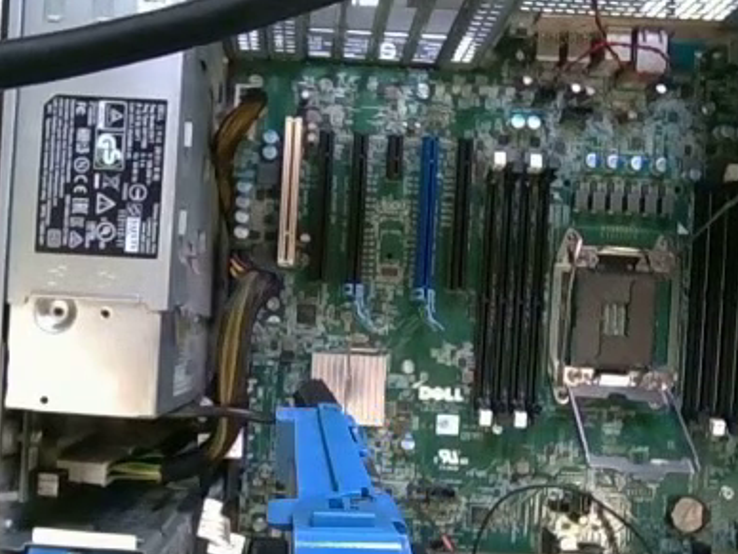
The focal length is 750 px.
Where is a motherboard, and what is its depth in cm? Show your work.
Location: (518, 250)
Endpoints: (498, 548), (508, 45)
Apparent size = sqrt((508 - 498)^2 + (548 - 45)^2) = 503 px
Physical size: about 30.1 cm
Depth = focal length * physical size / apparent size = 750 * 30.1 / 503 = 44.9 cm
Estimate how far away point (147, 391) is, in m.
0.303
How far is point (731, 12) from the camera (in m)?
0.396
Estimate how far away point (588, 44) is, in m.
0.429
